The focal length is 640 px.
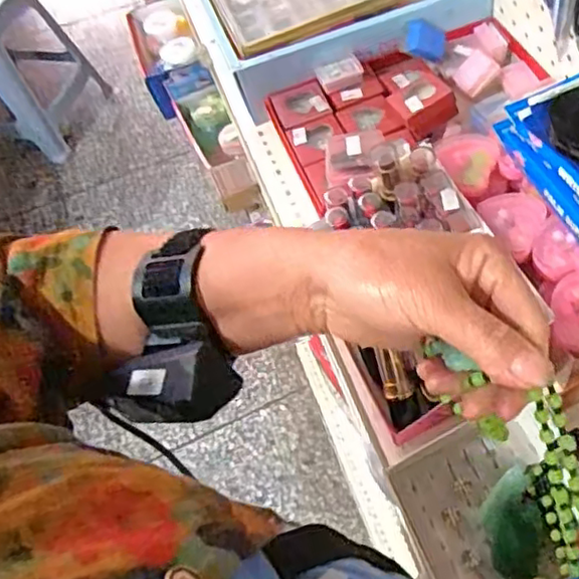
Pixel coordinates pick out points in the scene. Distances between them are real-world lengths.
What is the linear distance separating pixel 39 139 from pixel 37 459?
178.7cm

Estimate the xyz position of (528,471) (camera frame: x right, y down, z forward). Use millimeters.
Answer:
(156, 116, 410)

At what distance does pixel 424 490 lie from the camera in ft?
1.478

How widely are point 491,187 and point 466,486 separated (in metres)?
0.236

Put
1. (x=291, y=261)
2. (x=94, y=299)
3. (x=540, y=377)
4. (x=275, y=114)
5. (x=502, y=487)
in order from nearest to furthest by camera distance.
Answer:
(x=540, y=377)
(x=291, y=261)
(x=94, y=299)
(x=502, y=487)
(x=275, y=114)

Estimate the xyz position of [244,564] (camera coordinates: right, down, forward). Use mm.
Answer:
(-12, 102, 274)

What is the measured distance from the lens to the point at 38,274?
372mm

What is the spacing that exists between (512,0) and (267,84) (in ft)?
0.856

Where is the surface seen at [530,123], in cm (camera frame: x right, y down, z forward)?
(19.0, -13.1, 46.7)

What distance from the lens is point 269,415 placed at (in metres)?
1.431

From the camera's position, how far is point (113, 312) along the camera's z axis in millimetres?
370

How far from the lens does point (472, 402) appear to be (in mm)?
287

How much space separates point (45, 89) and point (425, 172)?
1793 mm

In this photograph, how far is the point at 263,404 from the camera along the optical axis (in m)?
1.442

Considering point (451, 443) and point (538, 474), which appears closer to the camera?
point (538, 474)

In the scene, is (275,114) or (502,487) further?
(275,114)

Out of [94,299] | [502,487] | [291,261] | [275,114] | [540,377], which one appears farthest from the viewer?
[275,114]

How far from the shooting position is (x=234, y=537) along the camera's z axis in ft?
0.915

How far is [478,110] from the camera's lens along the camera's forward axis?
0.574 meters

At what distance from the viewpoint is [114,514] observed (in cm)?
26.4

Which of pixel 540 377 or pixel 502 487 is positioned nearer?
pixel 540 377

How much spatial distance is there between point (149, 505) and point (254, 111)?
468 millimetres

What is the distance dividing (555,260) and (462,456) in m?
0.158
